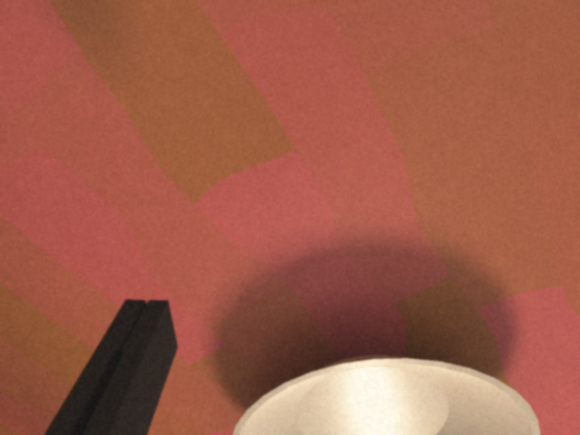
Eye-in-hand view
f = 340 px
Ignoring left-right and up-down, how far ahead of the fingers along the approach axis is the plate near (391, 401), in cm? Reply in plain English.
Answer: For the fingertips to be even with the plate near (391, 401), the arm must advance 3.8 centimeters.
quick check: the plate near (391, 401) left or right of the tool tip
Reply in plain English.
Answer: To bring the tool in line with the plate near (391, 401), nudge it right.
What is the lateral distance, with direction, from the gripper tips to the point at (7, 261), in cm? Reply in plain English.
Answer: The left-right offset of the point at (7, 261) with respect to the end effector is 7.9 centimeters to the left.
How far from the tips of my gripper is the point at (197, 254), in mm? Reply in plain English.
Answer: The distance from the fingertips to the point at (197, 254) is 46 millimeters.
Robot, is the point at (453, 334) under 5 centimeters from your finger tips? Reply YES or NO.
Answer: NO.
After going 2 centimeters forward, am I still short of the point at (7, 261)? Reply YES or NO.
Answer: YES.
